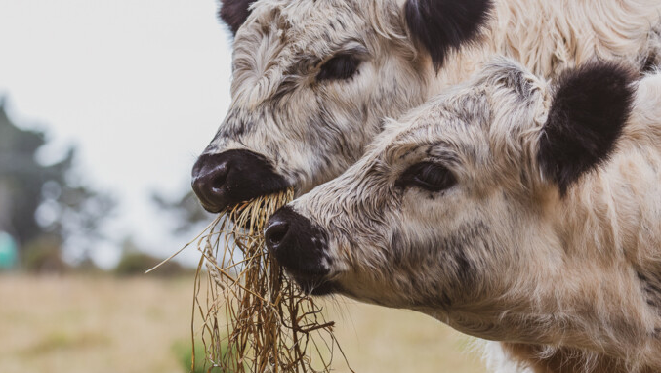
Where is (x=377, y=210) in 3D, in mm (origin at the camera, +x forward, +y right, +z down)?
(3698, 183, 93)

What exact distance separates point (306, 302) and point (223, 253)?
51 centimetres

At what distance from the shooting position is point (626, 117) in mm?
3469

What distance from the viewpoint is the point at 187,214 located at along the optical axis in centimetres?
3830

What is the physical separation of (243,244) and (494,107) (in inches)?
51.1

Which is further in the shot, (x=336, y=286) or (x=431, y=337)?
(x=431, y=337)

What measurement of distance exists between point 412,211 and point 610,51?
1.98 meters

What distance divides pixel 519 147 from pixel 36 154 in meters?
59.6

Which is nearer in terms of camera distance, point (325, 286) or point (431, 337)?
point (325, 286)

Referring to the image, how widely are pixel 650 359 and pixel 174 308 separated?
1224 centimetres

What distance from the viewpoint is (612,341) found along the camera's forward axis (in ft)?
12.4

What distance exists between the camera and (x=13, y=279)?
774 inches

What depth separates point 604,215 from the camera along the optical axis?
146 inches

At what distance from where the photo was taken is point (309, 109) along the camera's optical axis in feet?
15.8

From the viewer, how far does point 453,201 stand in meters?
3.69

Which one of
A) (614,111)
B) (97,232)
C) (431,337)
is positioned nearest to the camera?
(614,111)

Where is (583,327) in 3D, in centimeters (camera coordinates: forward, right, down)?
(379, 102, 57)

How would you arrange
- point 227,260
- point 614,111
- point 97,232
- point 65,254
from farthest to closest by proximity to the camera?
1. point 97,232
2. point 65,254
3. point 227,260
4. point 614,111

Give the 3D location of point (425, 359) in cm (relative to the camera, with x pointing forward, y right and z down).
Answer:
(1058, 106, 193)

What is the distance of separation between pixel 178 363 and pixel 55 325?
354 centimetres

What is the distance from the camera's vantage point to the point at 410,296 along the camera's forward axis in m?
3.76

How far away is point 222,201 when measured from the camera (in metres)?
4.37

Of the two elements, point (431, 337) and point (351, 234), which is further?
point (431, 337)
